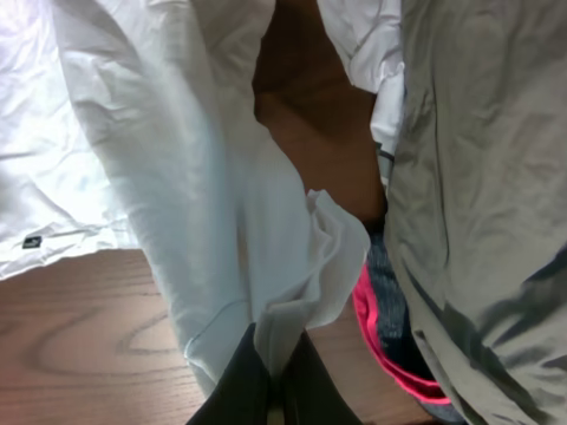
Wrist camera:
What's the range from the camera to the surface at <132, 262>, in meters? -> 0.388 m
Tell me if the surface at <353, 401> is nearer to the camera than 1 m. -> yep
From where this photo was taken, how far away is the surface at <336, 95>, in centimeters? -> 37.8 cm
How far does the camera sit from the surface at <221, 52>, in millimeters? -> 356 mm
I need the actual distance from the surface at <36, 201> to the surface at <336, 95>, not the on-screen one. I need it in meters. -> 0.313 m
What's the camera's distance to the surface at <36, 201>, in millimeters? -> 370 mm
